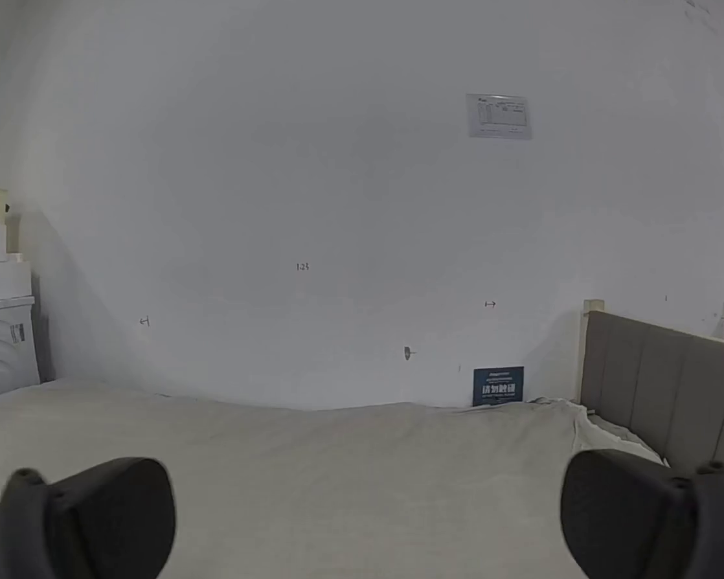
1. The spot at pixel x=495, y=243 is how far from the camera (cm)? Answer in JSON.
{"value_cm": 113.5}
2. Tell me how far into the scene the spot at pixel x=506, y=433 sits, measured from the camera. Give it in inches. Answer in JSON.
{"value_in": 34.8}
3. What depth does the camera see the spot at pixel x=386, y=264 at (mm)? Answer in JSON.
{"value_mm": 1167}
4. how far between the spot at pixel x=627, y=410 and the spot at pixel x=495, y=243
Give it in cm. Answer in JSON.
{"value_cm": 65.2}
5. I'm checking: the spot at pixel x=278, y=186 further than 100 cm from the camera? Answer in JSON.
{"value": true}
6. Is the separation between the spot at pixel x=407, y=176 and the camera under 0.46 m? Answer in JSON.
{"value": false}
